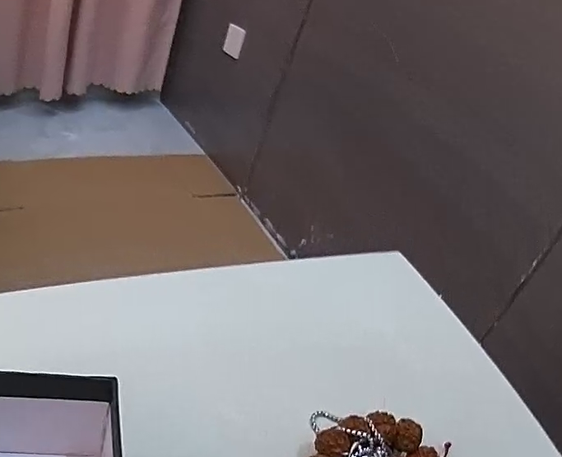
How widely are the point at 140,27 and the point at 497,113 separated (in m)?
1.174

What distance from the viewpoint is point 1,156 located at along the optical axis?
1230mm

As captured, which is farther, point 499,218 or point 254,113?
point 254,113

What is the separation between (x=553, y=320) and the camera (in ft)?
2.149

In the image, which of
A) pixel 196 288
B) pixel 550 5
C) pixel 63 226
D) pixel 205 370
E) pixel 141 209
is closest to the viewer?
pixel 205 370

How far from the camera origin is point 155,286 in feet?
1.035

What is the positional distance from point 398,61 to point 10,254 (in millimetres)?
838

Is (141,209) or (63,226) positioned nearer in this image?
(63,226)

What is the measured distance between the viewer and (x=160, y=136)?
155.2 centimetres

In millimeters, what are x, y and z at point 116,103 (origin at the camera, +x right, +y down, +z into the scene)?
(-551, -466, 1694)

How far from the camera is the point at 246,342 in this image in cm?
30.1

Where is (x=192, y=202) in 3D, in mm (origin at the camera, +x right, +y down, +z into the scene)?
(-217, -68, 1268)

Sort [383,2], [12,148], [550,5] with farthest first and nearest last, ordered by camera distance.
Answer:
[12,148] > [383,2] > [550,5]

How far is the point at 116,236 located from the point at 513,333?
80.8 cm

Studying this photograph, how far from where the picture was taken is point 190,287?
12.83 inches

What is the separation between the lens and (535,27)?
668 mm

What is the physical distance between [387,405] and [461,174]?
0.592 m

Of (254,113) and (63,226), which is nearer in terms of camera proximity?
(63,226)

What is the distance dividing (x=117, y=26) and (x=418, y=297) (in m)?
1.434

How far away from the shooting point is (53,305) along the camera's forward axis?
10.81 inches

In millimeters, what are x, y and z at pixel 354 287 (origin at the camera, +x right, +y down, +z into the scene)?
(56, 44, 384)

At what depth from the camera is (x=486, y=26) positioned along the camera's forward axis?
0.741m

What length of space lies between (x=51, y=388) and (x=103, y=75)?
1.599 meters
